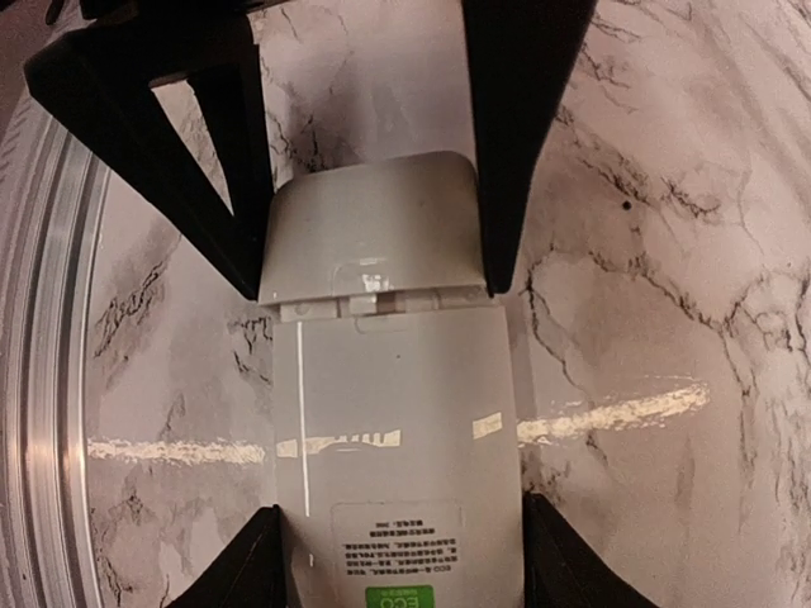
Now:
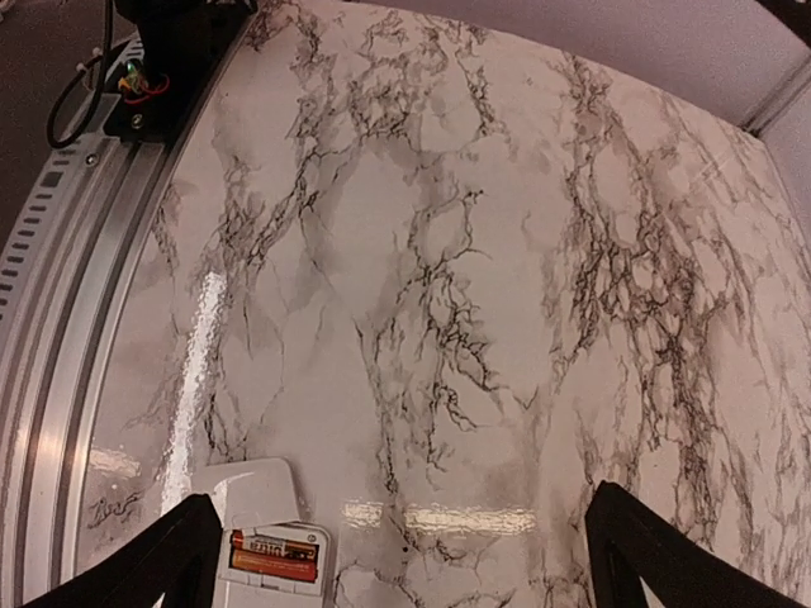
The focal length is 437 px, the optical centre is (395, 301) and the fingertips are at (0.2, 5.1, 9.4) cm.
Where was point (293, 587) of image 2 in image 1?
[436, 300]
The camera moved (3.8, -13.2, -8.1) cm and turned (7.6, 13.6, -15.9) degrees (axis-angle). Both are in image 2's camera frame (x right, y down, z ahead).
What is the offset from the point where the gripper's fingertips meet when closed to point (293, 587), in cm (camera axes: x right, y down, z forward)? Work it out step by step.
Match in image 1: (436, 300)
Lens distortion: too large to triangulate
Depth by eye: about 18.2 cm
Right of the camera: about -5.1 cm
Down from the camera: about 14.3 cm
From the fingertips = (right, down, depth) - fingertips = (-5.1, 14.3, 18.2) - (0.2, 5.1, 9.4) = (-5.3, 9.2, 8.8) cm
Between the fingers? no
